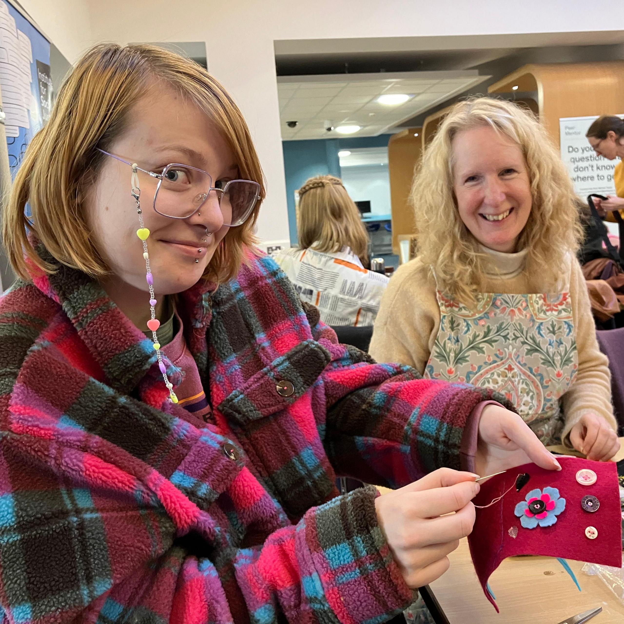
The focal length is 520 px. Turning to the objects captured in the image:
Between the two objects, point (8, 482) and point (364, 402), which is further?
point (364, 402)

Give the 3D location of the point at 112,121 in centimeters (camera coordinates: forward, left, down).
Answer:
(67, 26, -25)

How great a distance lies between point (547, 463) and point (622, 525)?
29cm

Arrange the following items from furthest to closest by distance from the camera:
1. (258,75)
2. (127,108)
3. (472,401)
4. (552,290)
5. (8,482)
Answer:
(258,75)
(552,290)
(472,401)
(127,108)
(8,482)

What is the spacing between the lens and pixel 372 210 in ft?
36.9

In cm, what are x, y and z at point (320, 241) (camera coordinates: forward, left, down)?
(269, -5, -37)

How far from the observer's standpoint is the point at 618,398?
159cm

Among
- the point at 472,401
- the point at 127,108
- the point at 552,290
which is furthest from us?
the point at 552,290

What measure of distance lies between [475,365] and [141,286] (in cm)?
102

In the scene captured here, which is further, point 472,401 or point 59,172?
point 472,401

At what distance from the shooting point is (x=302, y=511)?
2.78ft

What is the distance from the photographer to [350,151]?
369 inches

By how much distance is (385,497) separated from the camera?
0.63 meters

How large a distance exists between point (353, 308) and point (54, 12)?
1889 mm

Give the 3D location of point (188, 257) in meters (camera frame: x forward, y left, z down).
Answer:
(0.72, 0.17, -0.08)

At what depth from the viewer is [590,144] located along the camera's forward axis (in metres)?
4.31

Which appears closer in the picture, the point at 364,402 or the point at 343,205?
the point at 364,402

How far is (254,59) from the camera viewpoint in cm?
350

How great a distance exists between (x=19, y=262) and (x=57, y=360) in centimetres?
18

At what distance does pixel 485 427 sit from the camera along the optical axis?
818mm

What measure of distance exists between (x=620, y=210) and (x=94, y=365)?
305 cm

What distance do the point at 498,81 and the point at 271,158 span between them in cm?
295

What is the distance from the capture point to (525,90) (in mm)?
4664
